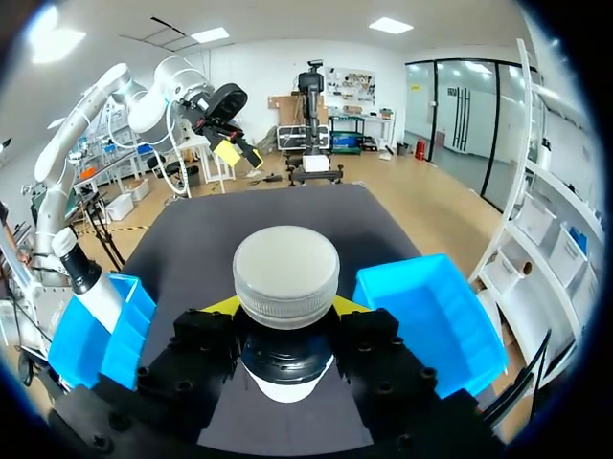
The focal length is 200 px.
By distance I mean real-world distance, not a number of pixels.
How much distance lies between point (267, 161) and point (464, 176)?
367.0cm

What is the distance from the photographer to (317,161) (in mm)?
2435

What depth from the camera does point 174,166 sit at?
7.394ft

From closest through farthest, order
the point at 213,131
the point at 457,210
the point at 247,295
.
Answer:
the point at 247,295
the point at 213,131
the point at 457,210

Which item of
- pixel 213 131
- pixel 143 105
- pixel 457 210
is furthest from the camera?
pixel 457 210

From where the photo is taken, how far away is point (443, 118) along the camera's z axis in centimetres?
285.4

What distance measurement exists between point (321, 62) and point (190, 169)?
2.238m

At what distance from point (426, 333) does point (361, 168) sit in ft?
10.115

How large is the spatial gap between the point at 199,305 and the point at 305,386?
10.47 inches

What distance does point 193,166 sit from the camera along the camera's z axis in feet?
8.541

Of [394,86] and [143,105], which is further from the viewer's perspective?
[394,86]

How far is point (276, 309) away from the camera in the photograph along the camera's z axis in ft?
0.227

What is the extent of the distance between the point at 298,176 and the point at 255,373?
2412 millimetres

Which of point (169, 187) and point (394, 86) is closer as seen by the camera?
point (169, 187)

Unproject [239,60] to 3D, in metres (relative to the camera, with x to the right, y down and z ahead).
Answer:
(-1.121, -3.316, 3.002)

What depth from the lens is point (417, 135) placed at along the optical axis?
3833 millimetres

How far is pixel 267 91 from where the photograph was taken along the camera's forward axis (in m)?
3.442

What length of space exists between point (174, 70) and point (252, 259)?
485 mm

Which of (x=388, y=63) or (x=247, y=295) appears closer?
(x=247, y=295)

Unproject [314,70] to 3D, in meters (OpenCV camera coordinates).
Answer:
(0.236, -1.876, 1.942)

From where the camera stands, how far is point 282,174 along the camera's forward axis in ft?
9.479

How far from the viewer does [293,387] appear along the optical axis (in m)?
0.090

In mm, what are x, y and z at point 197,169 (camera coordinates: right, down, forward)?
(-1407, -782, 2620)
